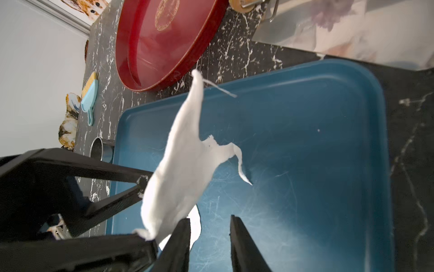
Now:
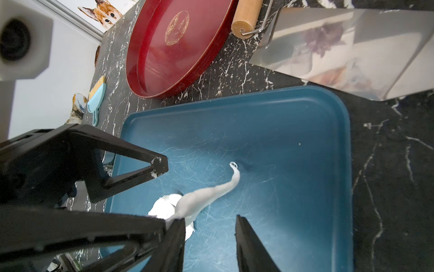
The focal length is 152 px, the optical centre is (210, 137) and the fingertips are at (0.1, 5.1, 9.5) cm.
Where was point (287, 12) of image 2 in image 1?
out of view
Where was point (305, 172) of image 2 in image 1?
[327, 163]
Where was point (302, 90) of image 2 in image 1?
[319, 65]
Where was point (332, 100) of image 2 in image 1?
[359, 75]
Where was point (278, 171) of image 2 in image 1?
[294, 163]
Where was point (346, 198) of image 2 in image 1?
[382, 192]
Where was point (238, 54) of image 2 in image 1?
[238, 32]
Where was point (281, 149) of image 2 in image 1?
[296, 138]
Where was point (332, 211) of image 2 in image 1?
[363, 207]
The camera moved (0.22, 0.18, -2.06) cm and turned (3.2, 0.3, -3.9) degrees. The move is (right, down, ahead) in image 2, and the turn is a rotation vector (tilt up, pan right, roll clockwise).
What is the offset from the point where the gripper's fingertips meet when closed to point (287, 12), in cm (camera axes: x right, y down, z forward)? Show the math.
In image 1: out of view, so can't triangulate
Estimated depth ≈ 18.2 cm
Right of the camera ≈ 9.3 cm
Down from the camera ≈ -14.0 cm
From the fingertips = (right, down, depth) - fingertips = (9.3, -14.0, 18.2) - (0.1, 5.1, 9.5) = (9.2, -19.1, 8.7) cm
If I closed now, would that point be between the fingertips? no
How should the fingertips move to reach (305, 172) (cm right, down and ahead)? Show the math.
In image 1: (327, 163)
Lens distortion: small
Corrected for the turn = (327, 163) rotated by (-3.2, -0.3, 3.9) degrees = (325, 180)
Parallax in x = 325 - 305 = 20 px
Pixels from centre = 325 - 210 = 115 px
Depth = (focal length × move right - pixels from centre × move ahead) / parallax = (152 × 0.22 - 115 × (-2.06)) / 20 = (33.44 - (-236.9)) / 20 = 270.34 / 20 = 13.5 cm
Right of the camera ≈ 8.5 cm
Down from the camera ≈ 2.9 cm
From the fingertips = (right, down, depth) - fingertips = (8.5, 2.9, 13.5) - (0.1, 5.1, 9.5) = (8.4, -2.2, 4.0) cm
If I closed now, would that point be between the fingertips? no
